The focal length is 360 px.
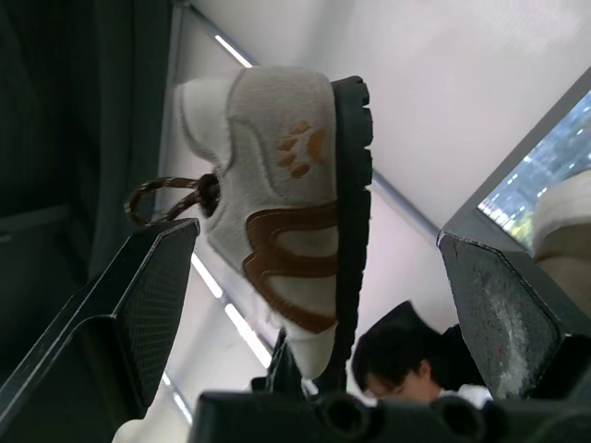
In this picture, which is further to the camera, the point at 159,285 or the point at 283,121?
the point at 283,121

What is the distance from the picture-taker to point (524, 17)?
719mm

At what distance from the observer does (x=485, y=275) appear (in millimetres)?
85

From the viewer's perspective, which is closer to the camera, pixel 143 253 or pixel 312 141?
pixel 143 253

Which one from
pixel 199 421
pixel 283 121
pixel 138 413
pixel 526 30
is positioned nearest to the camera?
pixel 199 421

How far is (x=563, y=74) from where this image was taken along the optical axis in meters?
0.721

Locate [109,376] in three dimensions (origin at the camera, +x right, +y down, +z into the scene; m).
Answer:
(-0.034, 0.028, 0.066)

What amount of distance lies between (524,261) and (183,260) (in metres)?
0.082

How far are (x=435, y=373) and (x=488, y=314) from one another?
89.3 centimetres

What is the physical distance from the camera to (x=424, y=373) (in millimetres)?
854

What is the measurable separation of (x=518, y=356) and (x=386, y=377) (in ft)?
2.893

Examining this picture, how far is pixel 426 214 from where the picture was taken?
1.028 meters

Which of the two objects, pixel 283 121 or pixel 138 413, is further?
pixel 283 121

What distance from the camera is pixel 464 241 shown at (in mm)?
96

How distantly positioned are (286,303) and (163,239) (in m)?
0.077

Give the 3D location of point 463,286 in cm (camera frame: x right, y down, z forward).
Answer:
(4.5, 1.7, 9.6)

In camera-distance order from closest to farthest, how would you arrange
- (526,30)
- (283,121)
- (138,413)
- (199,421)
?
(199,421) < (138,413) < (283,121) < (526,30)

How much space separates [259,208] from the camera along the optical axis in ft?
0.428

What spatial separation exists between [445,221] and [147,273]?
1.025m

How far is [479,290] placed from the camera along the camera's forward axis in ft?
0.285

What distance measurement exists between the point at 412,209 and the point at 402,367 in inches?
17.28

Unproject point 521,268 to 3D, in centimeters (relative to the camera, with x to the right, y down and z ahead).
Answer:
(4.8, 0.9, 7.6)

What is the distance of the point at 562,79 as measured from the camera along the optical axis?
0.726 metres
